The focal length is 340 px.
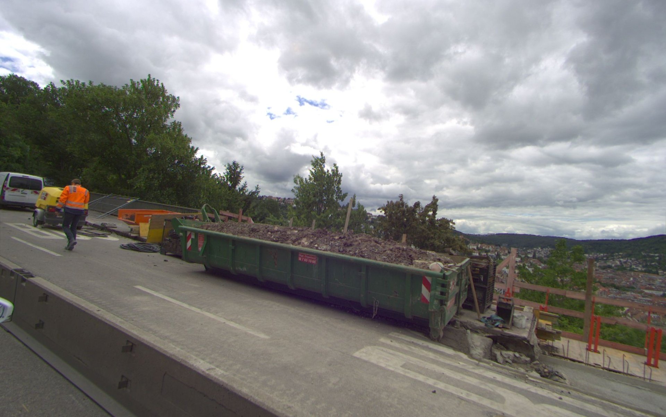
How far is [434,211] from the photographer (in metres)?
17.0

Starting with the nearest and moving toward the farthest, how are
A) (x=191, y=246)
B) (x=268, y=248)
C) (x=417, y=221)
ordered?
1. (x=268, y=248)
2. (x=191, y=246)
3. (x=417, y=221)

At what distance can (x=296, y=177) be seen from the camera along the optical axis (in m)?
20.5

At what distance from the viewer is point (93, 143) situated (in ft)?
79.0

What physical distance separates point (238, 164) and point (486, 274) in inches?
1217

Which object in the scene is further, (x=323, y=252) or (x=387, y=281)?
(x=323, y=252)

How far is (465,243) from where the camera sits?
55.1 feet

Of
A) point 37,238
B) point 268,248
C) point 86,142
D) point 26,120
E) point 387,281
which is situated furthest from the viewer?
point 26,120

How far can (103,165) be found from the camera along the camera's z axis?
25.0 m

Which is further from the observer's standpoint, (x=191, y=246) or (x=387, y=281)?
(x=191, y=246)

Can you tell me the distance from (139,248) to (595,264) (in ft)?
39.6

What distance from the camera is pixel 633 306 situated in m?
8.21

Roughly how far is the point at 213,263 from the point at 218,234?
67cm

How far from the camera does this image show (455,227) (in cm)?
1712

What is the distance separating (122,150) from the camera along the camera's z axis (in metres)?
22.7

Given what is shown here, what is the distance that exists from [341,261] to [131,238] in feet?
33.9

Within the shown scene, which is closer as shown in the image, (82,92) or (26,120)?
(82,92)

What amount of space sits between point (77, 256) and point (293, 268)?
17.5 feet

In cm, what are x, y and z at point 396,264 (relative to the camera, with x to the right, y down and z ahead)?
(102, 73, 558)

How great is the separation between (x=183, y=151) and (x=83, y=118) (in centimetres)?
759

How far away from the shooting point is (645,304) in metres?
8.10

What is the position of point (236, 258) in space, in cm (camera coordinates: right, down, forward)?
(-201, 81, 701)

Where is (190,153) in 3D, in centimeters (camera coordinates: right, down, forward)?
(-952, -412, 2272)
